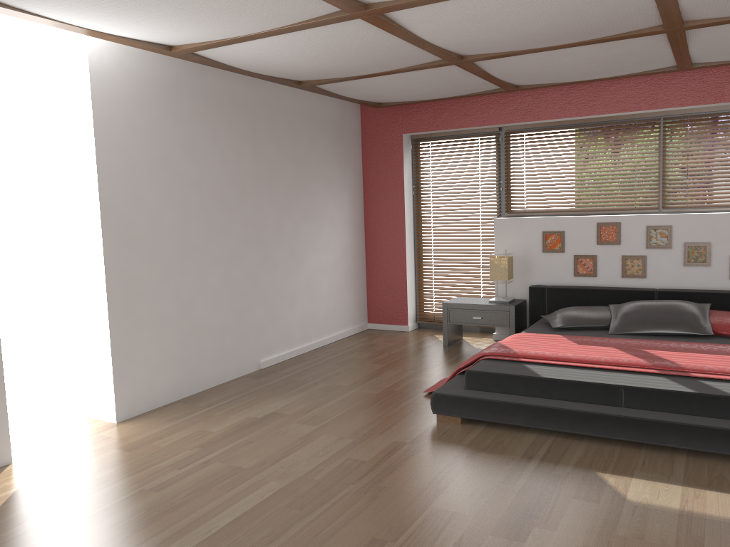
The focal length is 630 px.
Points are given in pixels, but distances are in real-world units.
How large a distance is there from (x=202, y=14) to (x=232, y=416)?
2.48m

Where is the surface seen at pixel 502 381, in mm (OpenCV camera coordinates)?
(839, 660, 3863)

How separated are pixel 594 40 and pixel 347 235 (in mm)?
3272

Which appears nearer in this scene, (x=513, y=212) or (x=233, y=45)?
(x=233, y=45)

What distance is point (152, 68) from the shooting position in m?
4.34

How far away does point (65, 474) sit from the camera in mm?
3336

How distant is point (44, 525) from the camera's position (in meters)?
2.79

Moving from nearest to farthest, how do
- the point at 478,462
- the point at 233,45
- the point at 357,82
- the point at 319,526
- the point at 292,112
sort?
1. the point at 319,526
2. the point at 478,462
3. the point at 233,45
4. the point at 357,82
5. the point at 292,112

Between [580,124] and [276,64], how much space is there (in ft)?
10.2

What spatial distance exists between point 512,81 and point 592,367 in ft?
8.73

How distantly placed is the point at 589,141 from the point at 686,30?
6.35 feet

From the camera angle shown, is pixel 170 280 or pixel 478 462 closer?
pixel 478 462

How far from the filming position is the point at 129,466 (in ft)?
11.2

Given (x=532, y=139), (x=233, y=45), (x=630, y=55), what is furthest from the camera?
(x=532, y=139)

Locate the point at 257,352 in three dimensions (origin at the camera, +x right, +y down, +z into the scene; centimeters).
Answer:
(-91, 67, 539)

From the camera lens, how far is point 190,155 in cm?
466

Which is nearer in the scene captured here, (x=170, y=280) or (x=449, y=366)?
(x=170, y=280)

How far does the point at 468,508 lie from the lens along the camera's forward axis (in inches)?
111

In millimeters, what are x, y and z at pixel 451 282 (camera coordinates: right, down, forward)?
(921, 95, 6722)

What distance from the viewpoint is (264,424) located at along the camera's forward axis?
4.01 metres

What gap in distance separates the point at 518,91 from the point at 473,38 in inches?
92.7

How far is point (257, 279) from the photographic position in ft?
17.6

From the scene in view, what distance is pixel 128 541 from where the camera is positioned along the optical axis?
2.63 metres
